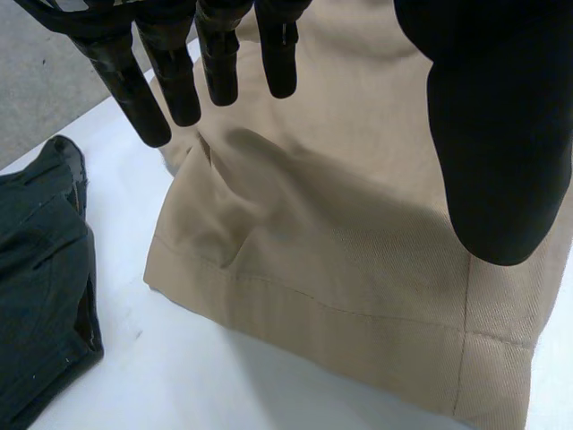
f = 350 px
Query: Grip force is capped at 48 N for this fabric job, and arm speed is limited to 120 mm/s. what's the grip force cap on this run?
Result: Grip force is capped at 48 N.
Query: ok so the tan hem at column 269, row 298 and the point at column 96, row 306, which one is further away from the camera in this shot
Result: the point at column 96, row 306
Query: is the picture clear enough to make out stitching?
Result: Yes, it's a little soft and grainy, but the stitch lines can still be made out.
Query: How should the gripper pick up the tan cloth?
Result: Pinch a raised fold gently and lift slowly so the fabric doesn't slip or bunch up further.
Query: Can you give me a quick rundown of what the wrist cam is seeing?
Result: A tan piece of fabric with stitched seams lies partly wrinkled on a white surface, with a dark piece of fabric at the left edge. Black gripper fingers reach in from the top and right. A bit of grey floor shows in the upper left corner.
Query: please estimate depth for the point at column 119, row 149
Result: 437 millimeters
Query: What depth would a depth sensor at the camera report for the point at column 68, row 186?
Result: 383 millimeters
